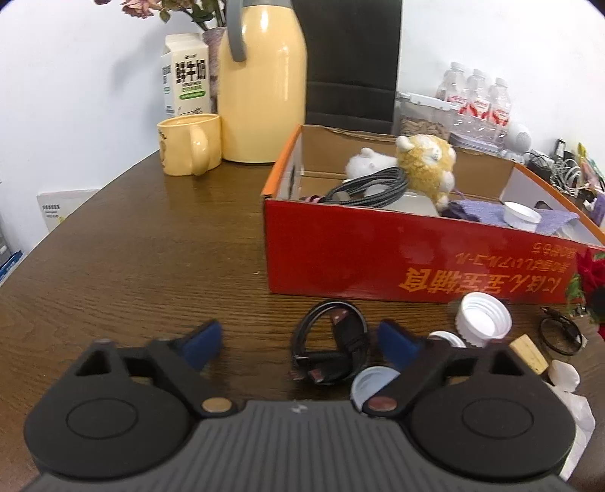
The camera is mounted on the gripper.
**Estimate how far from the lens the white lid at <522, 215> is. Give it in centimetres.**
19.6 cm

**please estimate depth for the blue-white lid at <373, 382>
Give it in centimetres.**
12.7 cm

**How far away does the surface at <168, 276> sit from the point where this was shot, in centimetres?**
20.1 cm

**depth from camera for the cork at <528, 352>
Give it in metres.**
0.132 m

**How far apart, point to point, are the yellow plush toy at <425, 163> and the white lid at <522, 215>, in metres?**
0.105 m

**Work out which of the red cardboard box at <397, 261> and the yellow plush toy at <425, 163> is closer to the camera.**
the red cardboard box

